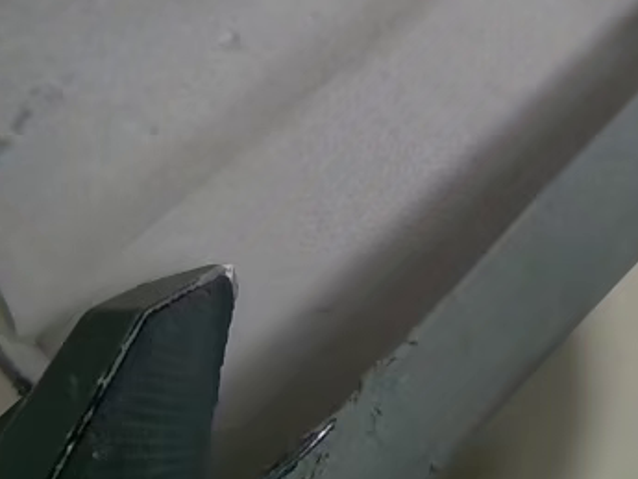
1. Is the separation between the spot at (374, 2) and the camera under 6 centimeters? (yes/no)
No.
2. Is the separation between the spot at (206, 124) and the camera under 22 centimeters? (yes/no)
Yes.
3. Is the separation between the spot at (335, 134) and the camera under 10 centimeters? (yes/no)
No.
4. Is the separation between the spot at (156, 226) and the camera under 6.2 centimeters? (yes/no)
No.
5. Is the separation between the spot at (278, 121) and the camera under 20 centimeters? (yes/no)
Yes.
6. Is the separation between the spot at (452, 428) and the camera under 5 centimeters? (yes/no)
No.
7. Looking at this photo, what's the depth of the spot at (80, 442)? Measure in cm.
6.4 centimeters, roughly.
